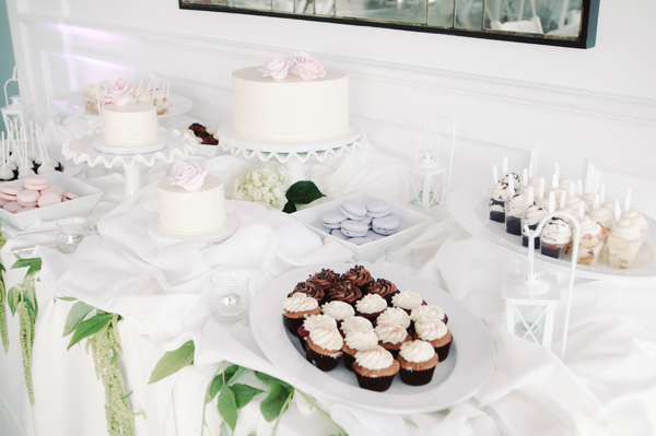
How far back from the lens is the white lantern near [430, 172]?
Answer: 1650 mm
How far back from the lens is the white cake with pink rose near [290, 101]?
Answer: 1602 mm
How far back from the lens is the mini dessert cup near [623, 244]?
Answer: 1268 mm
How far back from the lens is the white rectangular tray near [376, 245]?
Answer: 1540 mm
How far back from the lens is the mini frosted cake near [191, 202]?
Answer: 1440 mm
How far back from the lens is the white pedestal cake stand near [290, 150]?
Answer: 1610 mm
